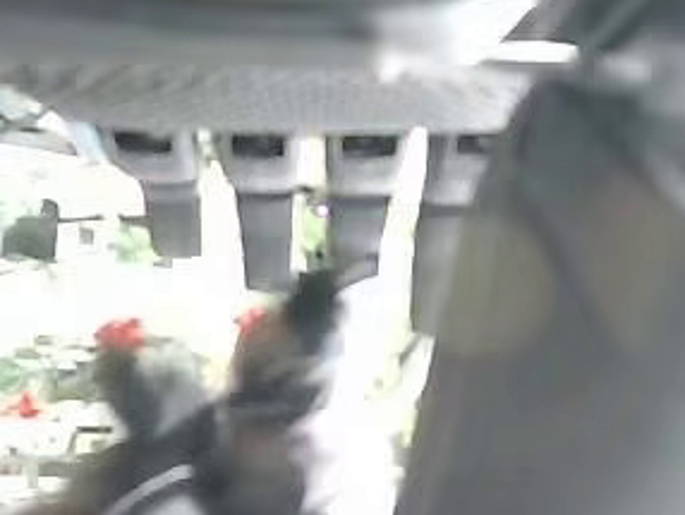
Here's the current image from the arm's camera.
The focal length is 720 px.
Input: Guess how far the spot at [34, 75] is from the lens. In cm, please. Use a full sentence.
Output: Measured from the camera, the spot at [34, 75] is 7 cm away.
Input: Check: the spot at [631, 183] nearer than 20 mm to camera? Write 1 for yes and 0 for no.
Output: 0
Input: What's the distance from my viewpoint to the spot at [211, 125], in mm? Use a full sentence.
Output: The camera is separated from the spot at [211, 125] by 91 mm.
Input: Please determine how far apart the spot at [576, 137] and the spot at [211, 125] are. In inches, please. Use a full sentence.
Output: The actual distance between the spot at [576, 137] and the spot at [211, 125] is close to 2 in.
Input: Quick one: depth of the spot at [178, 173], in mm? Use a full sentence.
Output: The spot at [178, 173] appears at a camera distance of 132 mm.
